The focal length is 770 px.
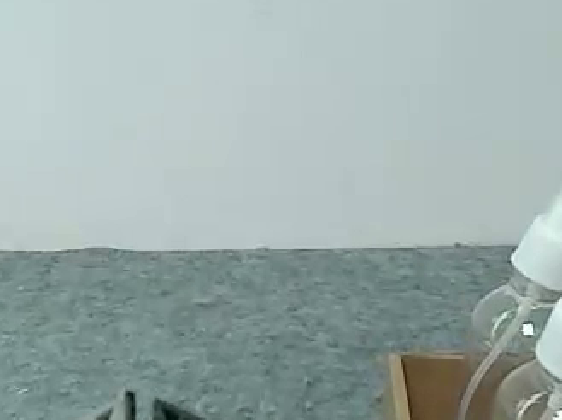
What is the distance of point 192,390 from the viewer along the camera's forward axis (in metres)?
0.336

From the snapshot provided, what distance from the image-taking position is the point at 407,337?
373mm

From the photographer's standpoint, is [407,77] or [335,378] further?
[407,77]

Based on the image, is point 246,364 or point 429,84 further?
point 429,84

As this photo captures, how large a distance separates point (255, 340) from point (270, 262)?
0.070m

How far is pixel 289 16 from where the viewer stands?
0.438 meters

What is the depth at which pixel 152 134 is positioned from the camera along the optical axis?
47.0 centimetres

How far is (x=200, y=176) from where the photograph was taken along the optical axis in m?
0.484

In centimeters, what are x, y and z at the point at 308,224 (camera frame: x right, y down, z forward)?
(1.8, 0.9, 50.1)

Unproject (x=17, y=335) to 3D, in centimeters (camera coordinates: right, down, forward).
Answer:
(-13.0, 6.1, 36.8)

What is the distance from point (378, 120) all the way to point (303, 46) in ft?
0.210

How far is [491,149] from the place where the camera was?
481 millimetres

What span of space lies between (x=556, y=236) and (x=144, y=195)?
299 mm

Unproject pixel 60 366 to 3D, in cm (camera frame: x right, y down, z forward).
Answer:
(-10.3, 7.3, 34.9)

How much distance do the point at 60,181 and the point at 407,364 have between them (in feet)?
0.880

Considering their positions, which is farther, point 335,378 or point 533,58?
point 533,58

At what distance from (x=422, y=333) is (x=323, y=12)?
18.4 centimetres

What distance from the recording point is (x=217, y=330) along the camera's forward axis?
0.372m

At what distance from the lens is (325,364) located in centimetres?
35.4

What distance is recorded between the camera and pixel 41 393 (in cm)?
33.2
